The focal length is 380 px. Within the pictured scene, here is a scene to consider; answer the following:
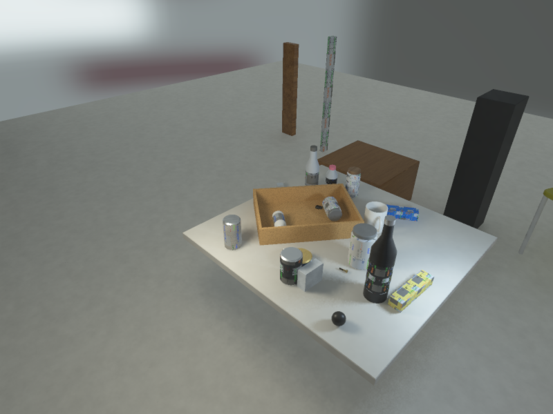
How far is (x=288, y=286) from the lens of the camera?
1.270 metres

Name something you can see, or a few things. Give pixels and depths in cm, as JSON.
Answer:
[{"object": "jar", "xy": [332, 208], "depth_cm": 155.9}, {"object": "mug", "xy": [374, 217], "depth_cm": 147.7}, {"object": "box", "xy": [310, 274], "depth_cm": 122.4}]

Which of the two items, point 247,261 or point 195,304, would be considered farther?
point 195,304

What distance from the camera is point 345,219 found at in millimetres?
1596

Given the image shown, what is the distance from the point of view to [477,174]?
2396 millimetres

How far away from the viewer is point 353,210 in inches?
60.75

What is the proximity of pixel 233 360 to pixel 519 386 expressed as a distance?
1275 mm

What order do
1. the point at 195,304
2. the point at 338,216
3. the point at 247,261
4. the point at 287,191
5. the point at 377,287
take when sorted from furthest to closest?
the point at 195,304
the point at 287,191
the point at 338,216
the point at 247,261
the point at 377,287

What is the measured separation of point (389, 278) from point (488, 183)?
1.598 meters

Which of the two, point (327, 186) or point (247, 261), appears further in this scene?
point (327, 186)

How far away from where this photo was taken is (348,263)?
1357 millimetres

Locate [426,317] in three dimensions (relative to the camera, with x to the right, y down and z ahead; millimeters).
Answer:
(454, 334, 1162)

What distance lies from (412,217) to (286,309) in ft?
2.356

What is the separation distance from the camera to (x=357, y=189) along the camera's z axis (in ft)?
5.652

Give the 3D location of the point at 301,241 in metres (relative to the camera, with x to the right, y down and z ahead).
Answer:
(0.094, 0.134, 1.467)

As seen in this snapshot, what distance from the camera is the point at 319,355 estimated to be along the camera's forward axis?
1818 mm

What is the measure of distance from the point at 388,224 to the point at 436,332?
1.152 meters

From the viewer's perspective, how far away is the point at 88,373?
1.731 m
